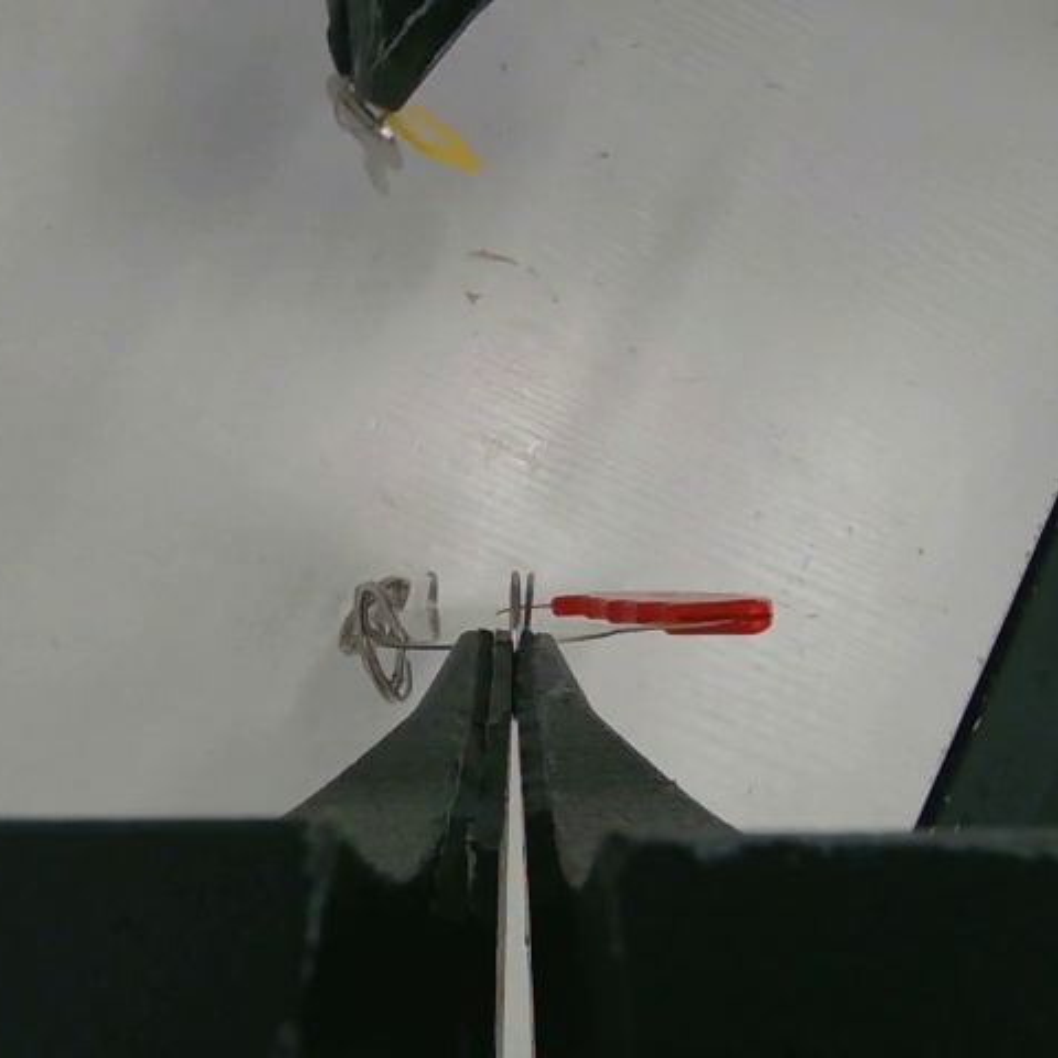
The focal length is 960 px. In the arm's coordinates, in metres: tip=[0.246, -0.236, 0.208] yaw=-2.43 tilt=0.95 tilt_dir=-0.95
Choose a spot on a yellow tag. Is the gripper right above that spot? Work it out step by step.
Yellow tag: pixel (439, 144)
Going straight down, the gripper lands at: (455, 627)
Gap right in the image ≈ -0.009 m
Gap up in the image ≈ 0.174 m
Image right, in the arm's axes = (cos(yaw), sin(yaw)) = (cos(-2.43), sin(-2.43)) = (-0.757, -0.653)
Image up, in the arm's axes = (-sin(yaw), cos(yaw)) = (0.653, -0.757)
Move = gap right × image right + gap up × image up = -0.009 × (-0.757, -0.653) + 0.174 × (0.653, -0.757) = (0.120, -0.126) m
Goal = tip + move = (0.246, -0.236) + (0.120, -0.126) = (0.366, -0.362) m
Length of the move = √(0.120² + (-0.126)²) = 0.174 m
Lined up (within 0.02 m)? 0.174 ≥ 0.02, so no
